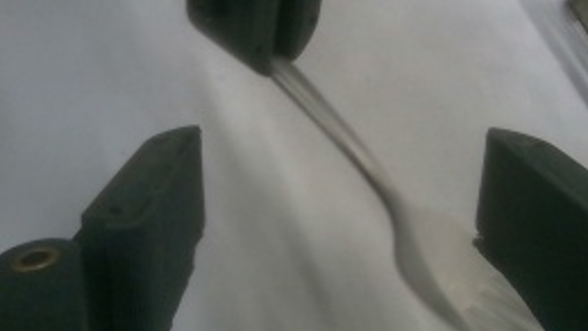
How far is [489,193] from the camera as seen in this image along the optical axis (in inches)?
3.78

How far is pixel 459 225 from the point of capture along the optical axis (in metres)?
0.173

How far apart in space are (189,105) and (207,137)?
1.3cm

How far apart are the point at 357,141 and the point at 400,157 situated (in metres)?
0.017

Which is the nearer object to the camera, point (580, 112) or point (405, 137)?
point (405, 137)

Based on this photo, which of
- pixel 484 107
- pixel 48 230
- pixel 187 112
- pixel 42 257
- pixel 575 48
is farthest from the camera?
pixel 575 48

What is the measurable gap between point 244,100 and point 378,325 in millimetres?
86

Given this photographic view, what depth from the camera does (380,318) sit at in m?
0.155

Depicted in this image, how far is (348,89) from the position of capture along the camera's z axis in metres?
0.185

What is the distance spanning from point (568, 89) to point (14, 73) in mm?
216

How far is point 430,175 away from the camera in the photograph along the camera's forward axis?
0.178m

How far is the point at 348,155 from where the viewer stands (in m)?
0.174

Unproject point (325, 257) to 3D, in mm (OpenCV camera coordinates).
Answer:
(10, 29, 158)

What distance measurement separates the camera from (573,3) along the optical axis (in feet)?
0.739

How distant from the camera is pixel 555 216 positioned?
0.252 ft

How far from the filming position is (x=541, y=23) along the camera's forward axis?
0.731ft

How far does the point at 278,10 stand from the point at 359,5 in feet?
0.307

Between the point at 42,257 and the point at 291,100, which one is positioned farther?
the point at 291,100

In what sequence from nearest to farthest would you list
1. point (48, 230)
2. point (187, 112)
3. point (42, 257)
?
point (42, 257), point (48, 230), point (187, 112)

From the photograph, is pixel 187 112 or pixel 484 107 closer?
pixel 187 112

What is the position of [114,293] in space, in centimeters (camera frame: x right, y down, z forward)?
(-2.4, 1.7, 6.9)

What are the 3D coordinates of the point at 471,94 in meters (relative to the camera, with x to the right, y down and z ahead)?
(0.072, -0.029, 0.197)
